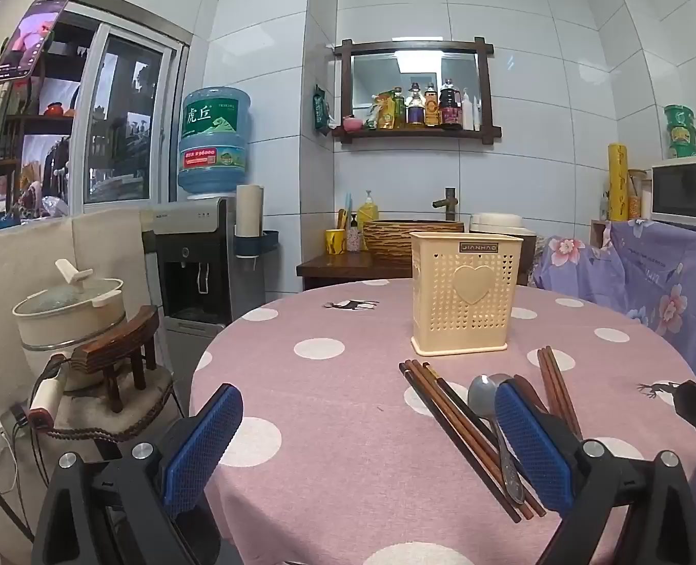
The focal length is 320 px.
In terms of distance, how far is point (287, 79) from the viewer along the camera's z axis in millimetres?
1025

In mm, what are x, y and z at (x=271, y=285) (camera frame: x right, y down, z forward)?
(-302, 9, 1226)

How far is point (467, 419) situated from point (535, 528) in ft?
0.44

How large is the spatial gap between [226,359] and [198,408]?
11.5cm

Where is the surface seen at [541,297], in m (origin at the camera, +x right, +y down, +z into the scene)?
(0.449, 0.031, 0.634)

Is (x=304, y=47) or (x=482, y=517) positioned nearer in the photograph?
(x=482, y=517)

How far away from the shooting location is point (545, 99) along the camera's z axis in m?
1.11

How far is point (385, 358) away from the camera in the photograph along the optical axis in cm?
39.5

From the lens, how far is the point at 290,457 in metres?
0.22

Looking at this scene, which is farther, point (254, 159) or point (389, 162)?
point (389, 162)

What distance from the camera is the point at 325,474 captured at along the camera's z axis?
0.671 feet

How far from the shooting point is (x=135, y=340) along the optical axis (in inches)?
17.49

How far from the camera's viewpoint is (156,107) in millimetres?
927

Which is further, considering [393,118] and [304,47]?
[393,118]

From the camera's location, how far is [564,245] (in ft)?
2.87

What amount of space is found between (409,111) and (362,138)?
266 mm

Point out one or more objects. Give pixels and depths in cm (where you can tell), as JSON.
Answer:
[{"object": "small wooden stool", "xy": [117, 356], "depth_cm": 39.7}, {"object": "chopsticks", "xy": [460, 438], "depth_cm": 23.2}, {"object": "water dispenser", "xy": [193, 264]}, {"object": "pot", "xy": [70, 310]}]

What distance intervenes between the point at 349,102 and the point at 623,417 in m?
1.56
